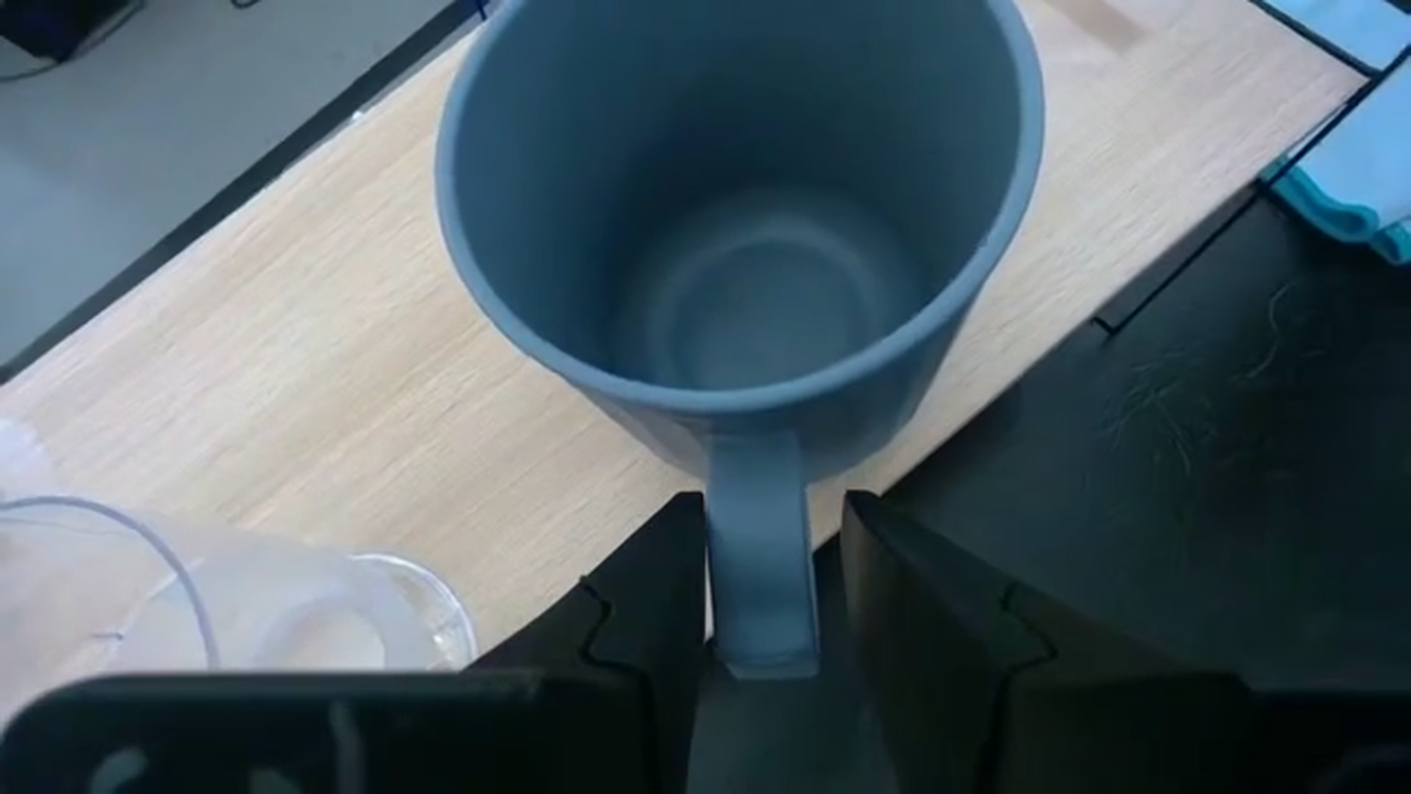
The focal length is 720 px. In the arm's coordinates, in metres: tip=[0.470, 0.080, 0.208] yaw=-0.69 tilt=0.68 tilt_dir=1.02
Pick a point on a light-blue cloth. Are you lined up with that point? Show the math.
Light-blue cloth: pixel (1345, 186)
Going straight down, the gripper lands at: (777, 529)
Error right in the image ≈ 0.239 m
Error up in the image ≈ 0.164 m
Image right, in the arm's axes = (cos(yaw), sin(yaw)) = (cos(-0.69), sin(-0.69)) = (0.771, -0.637)
Image up, in the arm's axes = (-sin(yaw), cos(yaw)) = (0.637, 0.771)
Move = error right × image right + error up × image up = 0.239 × (0.771, -0.637) + 0.164 × (0.637, 0.771) = (0.289, -0.026) m
Goal = tip + move = (0.470, 0.080) + (0.289, -0.026) = (0.759, 0.054) m
Length of the move = √(0.289² + (-0.026)²) = 0.290 m
Lined up (within 0.02 m)? 0.290 ≥ 0.02, so no
